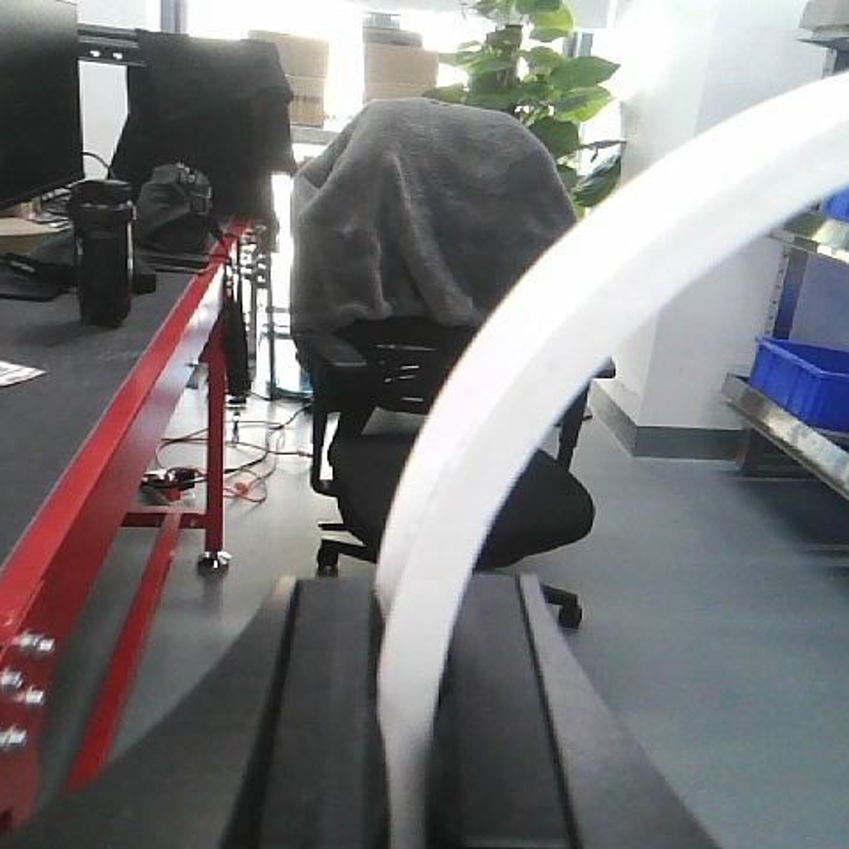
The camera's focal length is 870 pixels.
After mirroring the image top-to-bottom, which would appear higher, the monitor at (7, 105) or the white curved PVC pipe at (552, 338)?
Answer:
the white curved PVC pipe
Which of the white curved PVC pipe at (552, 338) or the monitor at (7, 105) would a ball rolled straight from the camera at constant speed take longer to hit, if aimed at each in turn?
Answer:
the monitor
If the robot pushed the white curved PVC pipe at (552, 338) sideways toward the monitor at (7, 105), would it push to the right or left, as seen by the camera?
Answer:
left
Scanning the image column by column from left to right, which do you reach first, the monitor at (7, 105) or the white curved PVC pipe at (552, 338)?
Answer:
the monitor
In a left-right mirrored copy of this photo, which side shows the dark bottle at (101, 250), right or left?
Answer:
right
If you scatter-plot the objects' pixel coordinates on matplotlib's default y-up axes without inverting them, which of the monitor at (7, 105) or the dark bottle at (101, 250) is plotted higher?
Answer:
the dark bottle
